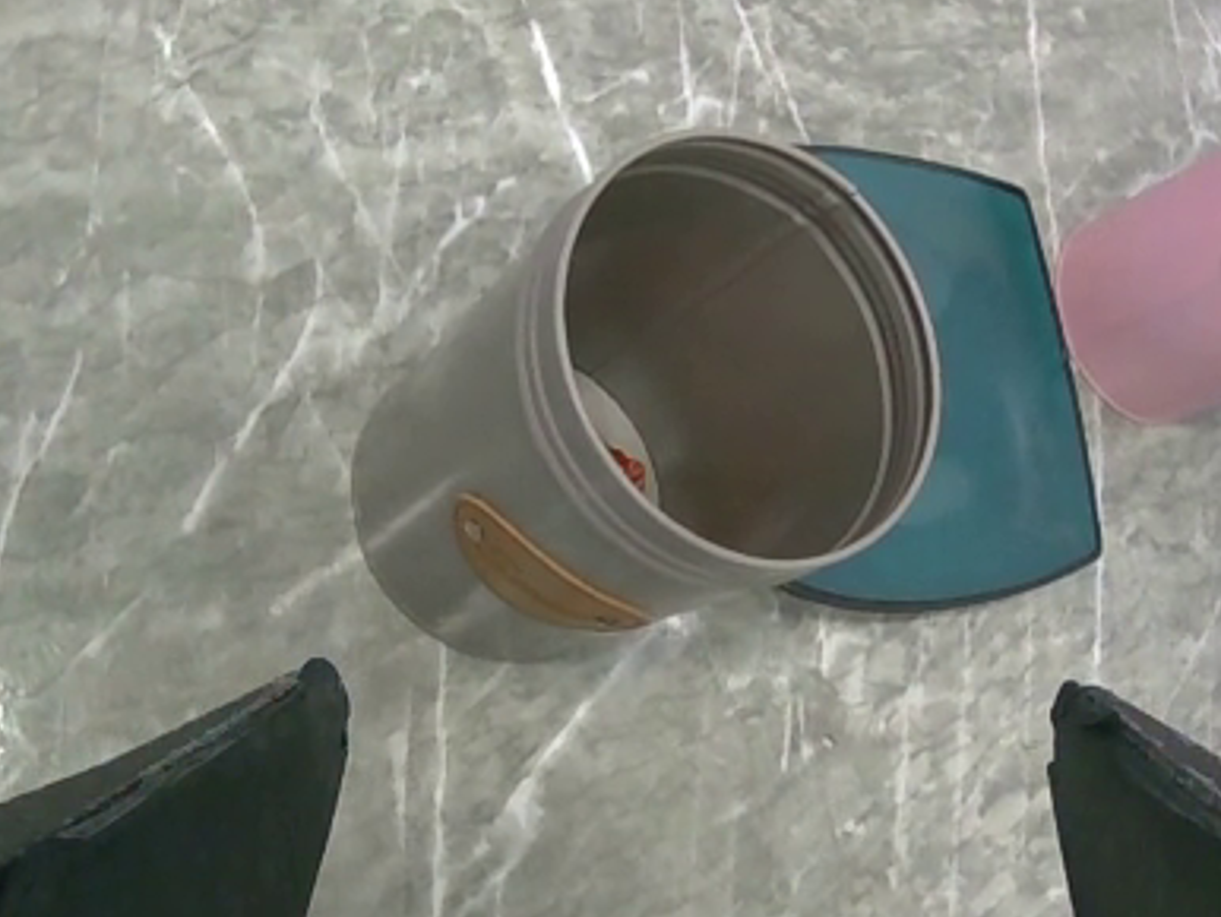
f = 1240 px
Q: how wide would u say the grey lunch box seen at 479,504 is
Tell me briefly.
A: Best guess: 9.0 centimetres.
